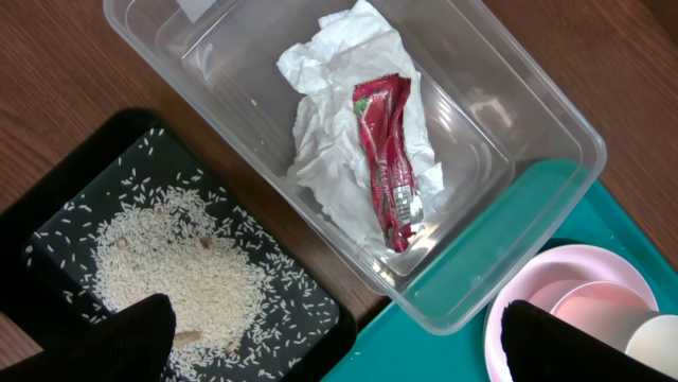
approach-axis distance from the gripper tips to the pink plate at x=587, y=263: 0.21m.
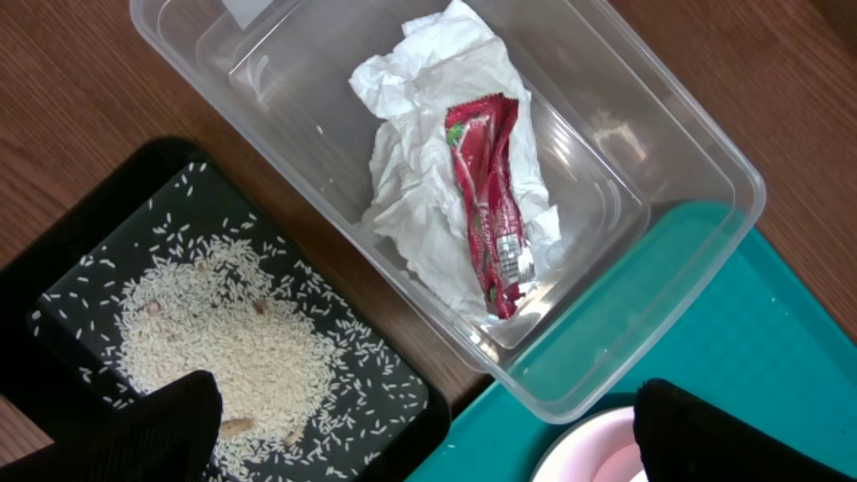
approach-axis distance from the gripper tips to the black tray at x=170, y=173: 0.22m.
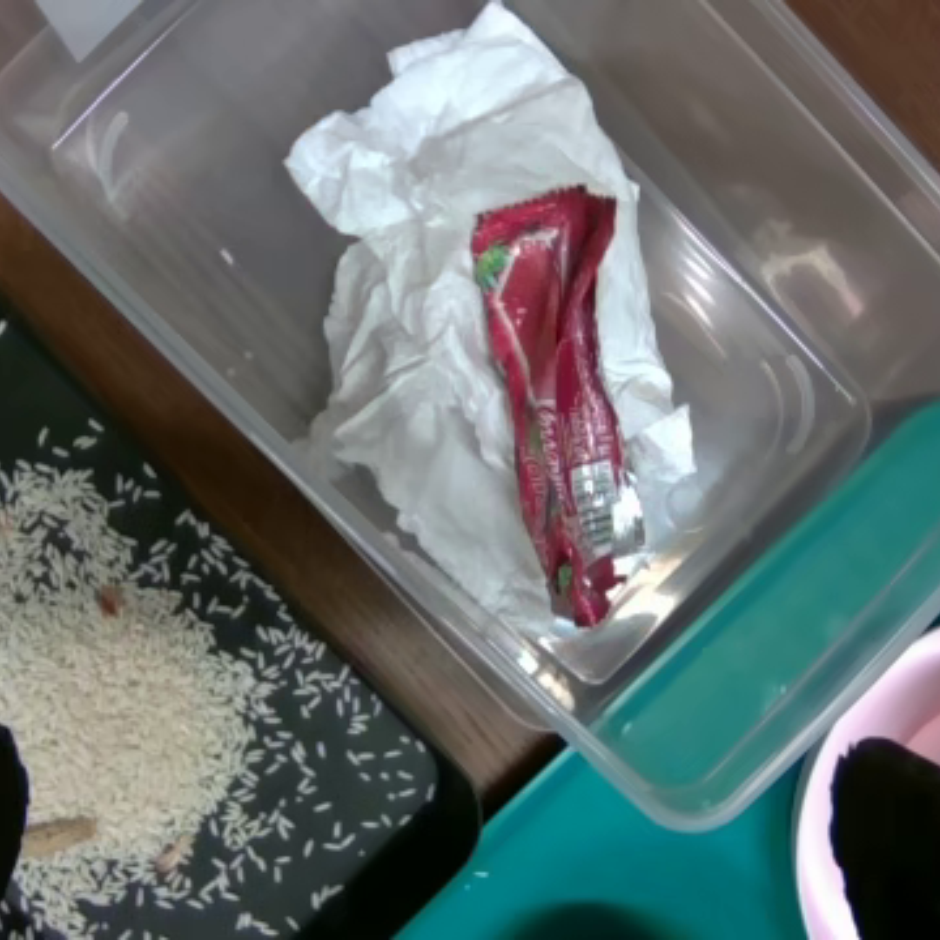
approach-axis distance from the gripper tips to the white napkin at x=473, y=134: 0.24m.
